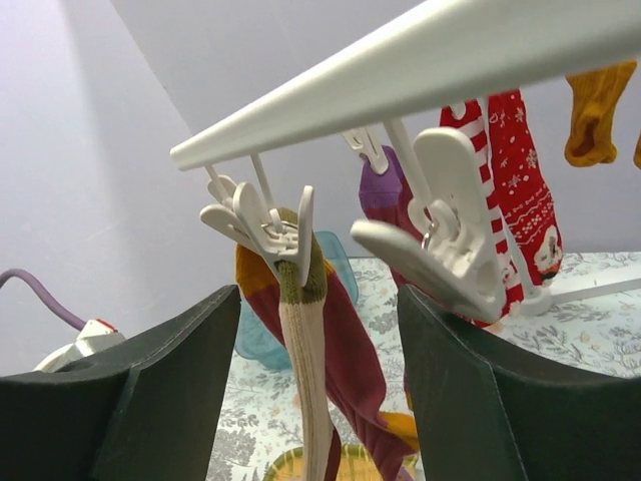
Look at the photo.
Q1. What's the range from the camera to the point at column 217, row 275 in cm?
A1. 102.2 cm.

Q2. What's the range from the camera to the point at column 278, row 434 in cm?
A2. 60.9 cm.

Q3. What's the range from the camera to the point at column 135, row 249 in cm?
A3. 86.1 cm.

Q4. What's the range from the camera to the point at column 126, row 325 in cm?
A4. 83.9 cm.

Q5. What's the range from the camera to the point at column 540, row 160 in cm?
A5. 60.8 cm.

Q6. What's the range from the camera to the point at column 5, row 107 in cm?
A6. 69.1 cm.

